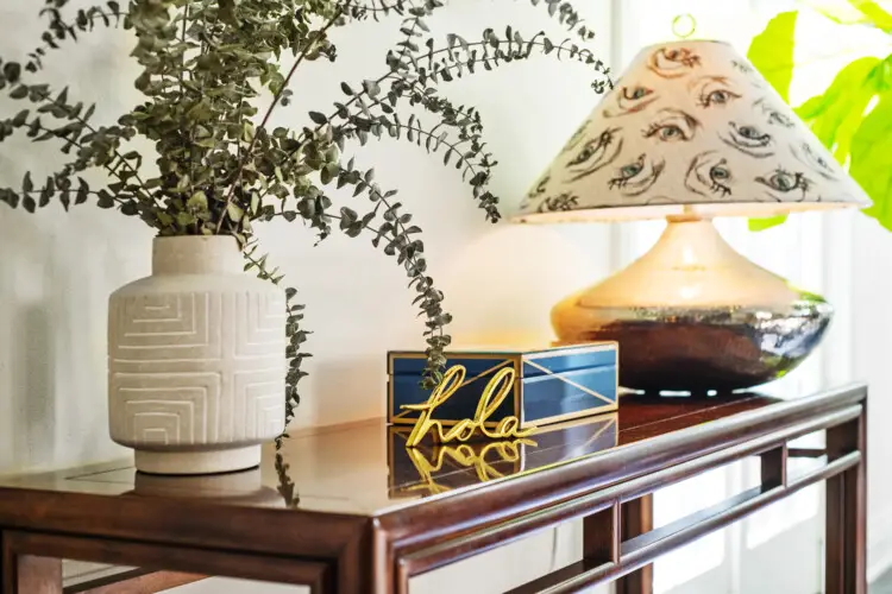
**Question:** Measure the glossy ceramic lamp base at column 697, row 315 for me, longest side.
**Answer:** About 44 centimetres.

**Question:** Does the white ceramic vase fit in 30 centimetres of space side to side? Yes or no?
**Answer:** Yes.

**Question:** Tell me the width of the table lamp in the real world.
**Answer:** About 55 centimetres.

